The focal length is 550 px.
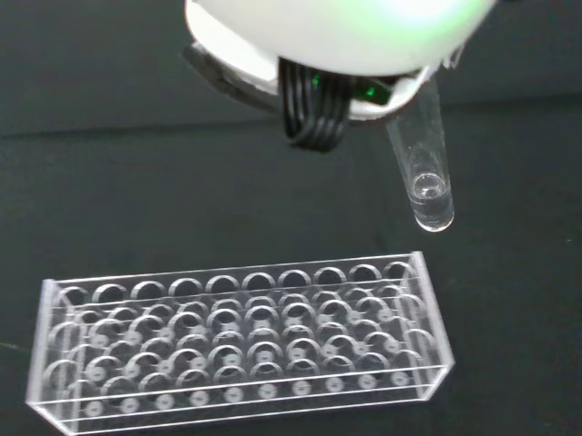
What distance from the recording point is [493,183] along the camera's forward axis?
0.51m

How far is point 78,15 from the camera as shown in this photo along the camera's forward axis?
0.64 metres

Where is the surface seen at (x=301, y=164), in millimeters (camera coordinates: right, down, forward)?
(7, -51, 518)

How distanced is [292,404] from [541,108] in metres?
0.39

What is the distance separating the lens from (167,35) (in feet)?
2.03

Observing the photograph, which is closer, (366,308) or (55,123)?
(366,308)

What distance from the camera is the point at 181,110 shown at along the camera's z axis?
0.56 metres

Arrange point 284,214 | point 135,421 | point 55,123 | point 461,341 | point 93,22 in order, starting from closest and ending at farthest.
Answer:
point 135,421, point 461,341, point 284,214, point 55,123, point 93,22

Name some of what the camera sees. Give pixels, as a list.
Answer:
- tube [423, 173]

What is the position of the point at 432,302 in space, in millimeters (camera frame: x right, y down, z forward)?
(92, 56, 371)

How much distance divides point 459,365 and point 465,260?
0.304 feet

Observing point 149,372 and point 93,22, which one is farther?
point 93,22

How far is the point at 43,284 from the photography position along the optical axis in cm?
44.1

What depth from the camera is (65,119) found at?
1.782 feet

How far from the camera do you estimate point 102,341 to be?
41.2 centimetres

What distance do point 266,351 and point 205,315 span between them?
0.184 feet

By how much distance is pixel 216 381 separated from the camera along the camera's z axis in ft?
1.30

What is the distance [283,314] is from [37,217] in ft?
0.75
